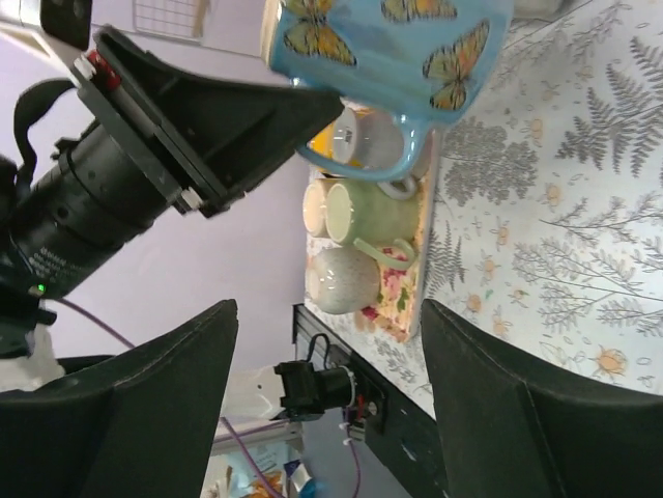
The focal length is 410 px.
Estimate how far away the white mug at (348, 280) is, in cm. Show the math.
Real span ≈ 10.4 cm
Edge pixels: (306, 280), (379, 280)
Span in the image = 379 - 306 = 73 px
Distance = focal length × real span / span in the image = 410 × 10.4 / 73 = 58.4 cm
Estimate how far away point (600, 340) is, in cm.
29.4
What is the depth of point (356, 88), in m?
0.214
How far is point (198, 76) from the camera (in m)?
0.201
